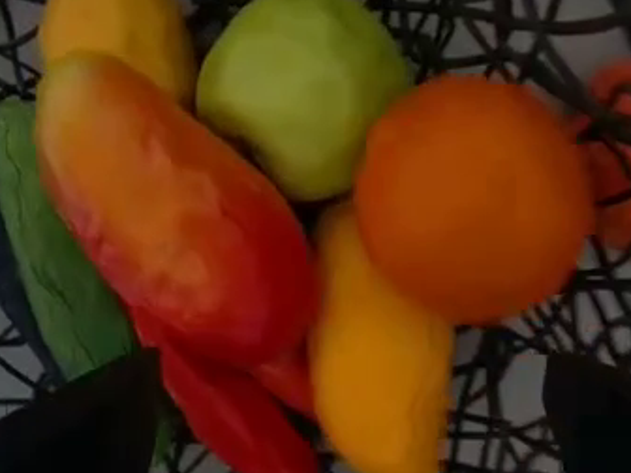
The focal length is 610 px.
Query: Facing the same way as the lens, would the long red-orange pepper at pixel x=175, y=216 be off to your right or left?
Result: left
Query: To start with the leftmost of the two items in the image, which should the arm pick up, the yellow pepper at pixel x=376, y=370 or the long red-orange pepper at pixel x=175, y=216?
Result: the long red-orange pepper
Query: If the yellow pepper at pixel x=376, y=370 slid steadily leftward across the picture while the red pepper at pixel x=241, y=427 stayed put, would their side-to-side gap shrink at first?
Result: yes
